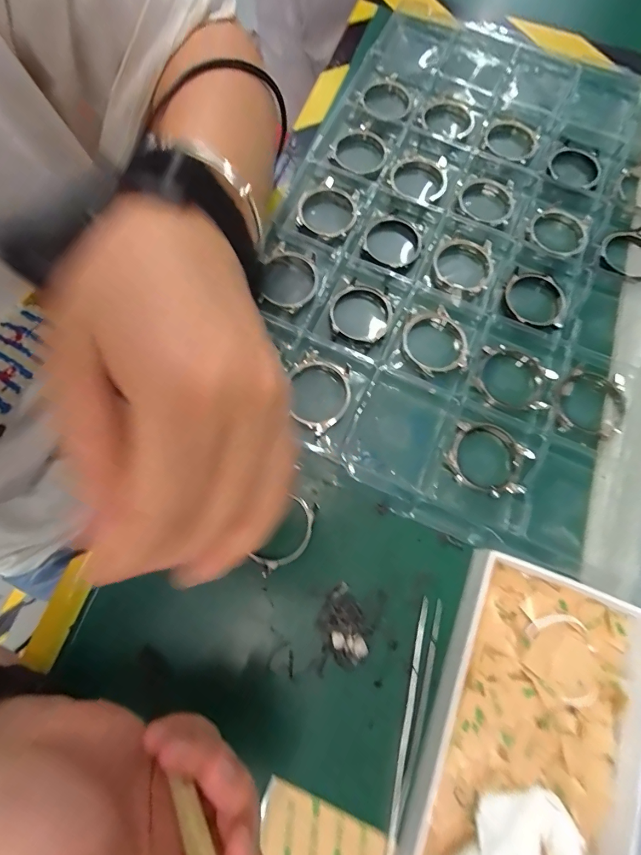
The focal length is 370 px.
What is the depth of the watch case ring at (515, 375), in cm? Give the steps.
Opposite edges: (472, 379), (549, 379)
Actual size parallel to the image plane ≈ 5.5 cm
Size in the image = 549 - 472 = 77 px
Distance from the camera = focal length * actual size / size in the image = 370 * 5.5 / 77 = 26.4 cm
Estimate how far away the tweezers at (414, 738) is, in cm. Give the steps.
Opposite edges: (429, 599), (388, 854)
Actual size parallel to the image plane ≈ 14.4 cm
Size in the image = sqrt((429 - 388)^2 + (854 - 599)^2) = 258 px
Distance from the camera = focal length * actual size / size in the image = 370 * 14.4 / 258 = 20.7 cm
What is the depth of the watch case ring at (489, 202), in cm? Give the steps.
Opposite edges: (458, 202), (514, 202)
Actual size parallel to the image plane ≈ 4.6 cm
Size in the image = 514 - 458 = 56 px
Distance from the camera = focal length * actual size / size in the image = 370 * 4.6 / 56 = 30.4 cm
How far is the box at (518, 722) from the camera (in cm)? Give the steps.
Opposite edges: (474, 553), (474, 834)
Actual size parallel to the image plane ≈ 14.8 cm
Size in the image = 834 - 553 = 281 px
Distance from the camera = focal length * actual size / size in the image = 370 * 14.8 / 281 = 19.5 cm
